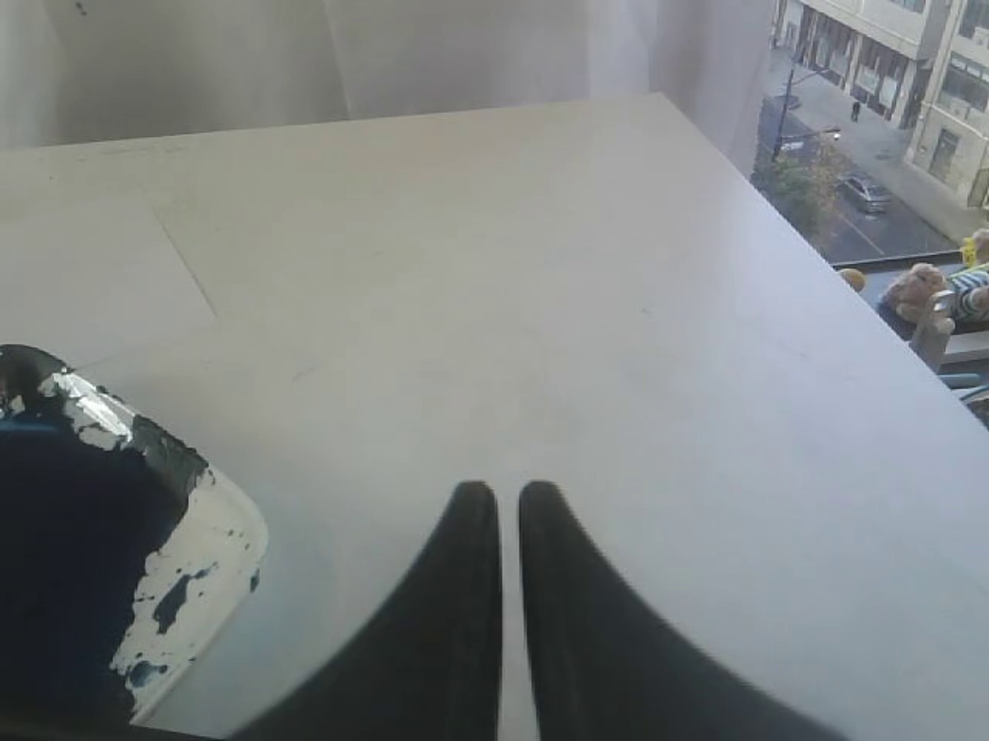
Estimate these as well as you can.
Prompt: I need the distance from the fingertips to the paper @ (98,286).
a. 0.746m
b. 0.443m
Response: b.

